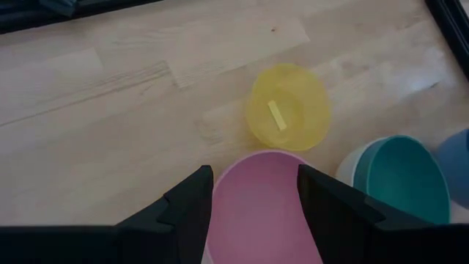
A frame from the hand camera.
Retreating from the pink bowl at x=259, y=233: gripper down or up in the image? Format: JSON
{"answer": "up"}
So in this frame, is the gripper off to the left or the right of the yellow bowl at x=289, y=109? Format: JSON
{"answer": "left"}
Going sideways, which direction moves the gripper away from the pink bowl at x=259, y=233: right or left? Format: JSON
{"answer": "left"}
